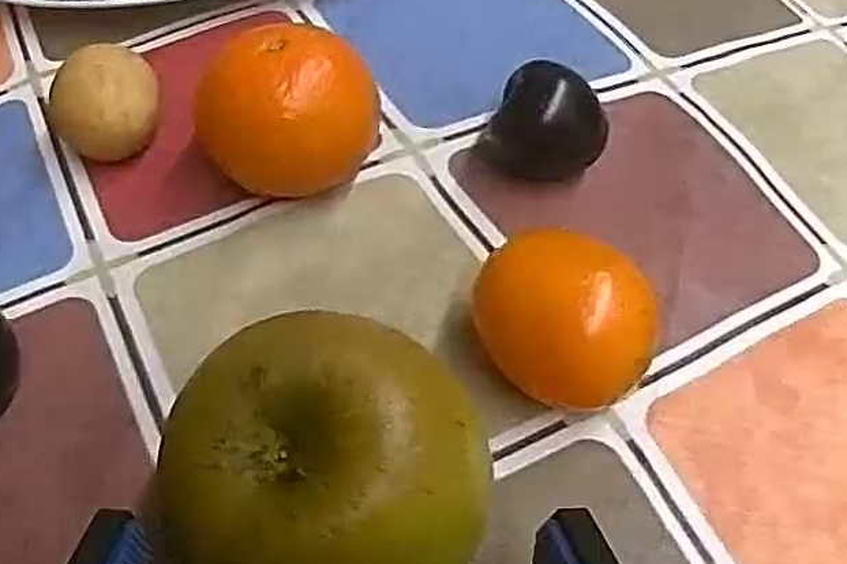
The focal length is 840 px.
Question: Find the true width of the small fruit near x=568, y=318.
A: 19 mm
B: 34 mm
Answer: B

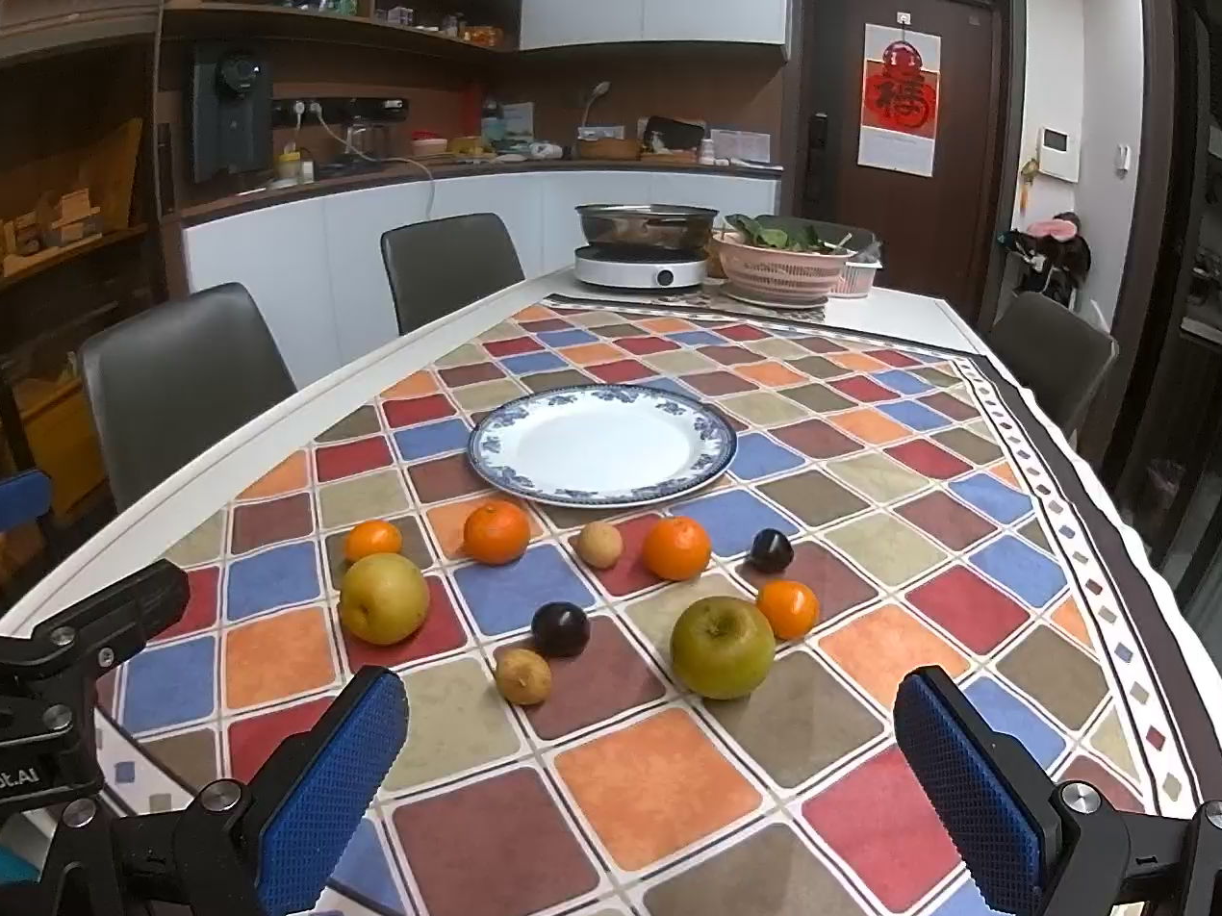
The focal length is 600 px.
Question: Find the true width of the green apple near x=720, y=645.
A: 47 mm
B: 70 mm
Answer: A

